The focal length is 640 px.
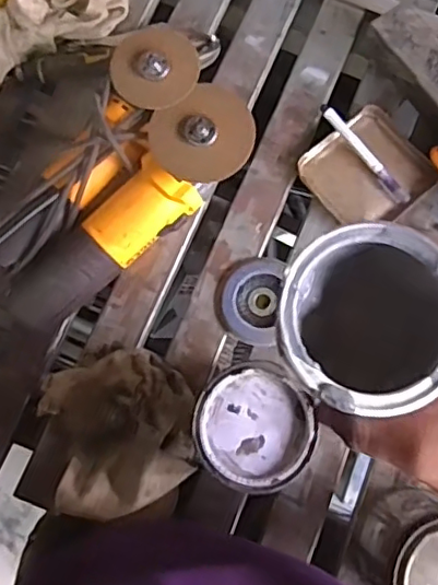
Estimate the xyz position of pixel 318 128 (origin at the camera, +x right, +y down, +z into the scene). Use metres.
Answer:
(0.110, -0.182, 0.685)

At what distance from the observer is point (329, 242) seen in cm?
34.1

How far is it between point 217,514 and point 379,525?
0.154 metres

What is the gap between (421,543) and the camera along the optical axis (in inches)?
18.81

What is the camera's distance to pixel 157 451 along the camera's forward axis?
1.949 feet

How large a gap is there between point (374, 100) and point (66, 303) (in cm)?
39.3

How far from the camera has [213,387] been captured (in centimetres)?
53.1

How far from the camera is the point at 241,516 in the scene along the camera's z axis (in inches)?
24.33

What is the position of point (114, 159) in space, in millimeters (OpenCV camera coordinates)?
(-100, -129, 614)

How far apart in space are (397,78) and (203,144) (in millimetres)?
235

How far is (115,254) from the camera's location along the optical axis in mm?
614

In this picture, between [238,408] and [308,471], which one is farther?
[308,471]

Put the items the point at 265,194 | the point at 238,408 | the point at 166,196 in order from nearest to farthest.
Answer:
1. the point at 238,408
2. the point at 166,196
3. the point at 265,194

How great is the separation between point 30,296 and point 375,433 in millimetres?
359

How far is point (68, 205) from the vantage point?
611mm

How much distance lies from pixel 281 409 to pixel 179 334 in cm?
15.6

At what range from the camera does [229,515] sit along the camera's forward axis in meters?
0.618

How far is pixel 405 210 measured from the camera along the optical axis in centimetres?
65.6

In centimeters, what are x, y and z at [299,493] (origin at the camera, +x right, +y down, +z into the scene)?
(7.8, 18.7, 61.3)

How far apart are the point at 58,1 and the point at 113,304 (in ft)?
1.047

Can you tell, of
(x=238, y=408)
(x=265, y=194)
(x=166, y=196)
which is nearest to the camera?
(x=238, y=408)

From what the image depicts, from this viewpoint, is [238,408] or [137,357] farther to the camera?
[137,357]

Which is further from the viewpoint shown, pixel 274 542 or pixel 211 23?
pixel 211 23
